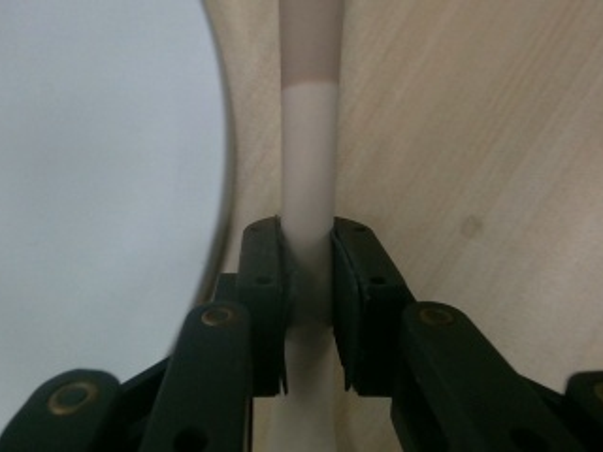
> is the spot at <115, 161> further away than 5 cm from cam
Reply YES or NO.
YES
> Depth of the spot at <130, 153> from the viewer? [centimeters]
The distance from the camera to the spot at <130, 153> is 10.2 cm.
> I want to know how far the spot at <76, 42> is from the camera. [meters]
The spot at <76, 42> appears at a camera distance of 0.101 m.
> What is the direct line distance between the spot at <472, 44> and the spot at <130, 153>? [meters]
A straight line from the spot at <472, 44> to the spot at <130, 153> would be 0.098 m long.
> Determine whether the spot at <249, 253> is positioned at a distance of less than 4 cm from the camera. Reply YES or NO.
NO
